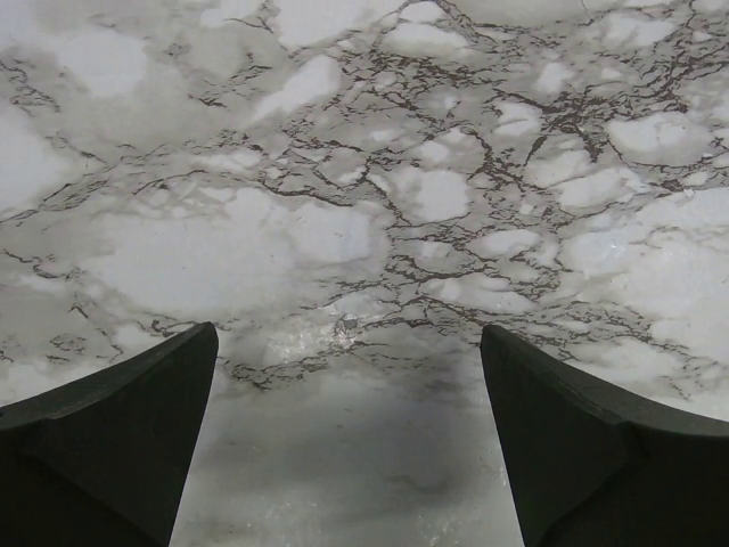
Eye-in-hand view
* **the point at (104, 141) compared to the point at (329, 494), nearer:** point at (329, 494)
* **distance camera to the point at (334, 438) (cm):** 16
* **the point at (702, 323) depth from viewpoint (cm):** 16
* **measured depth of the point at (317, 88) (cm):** 18
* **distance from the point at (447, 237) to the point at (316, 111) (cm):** 7
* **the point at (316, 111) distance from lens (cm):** 18
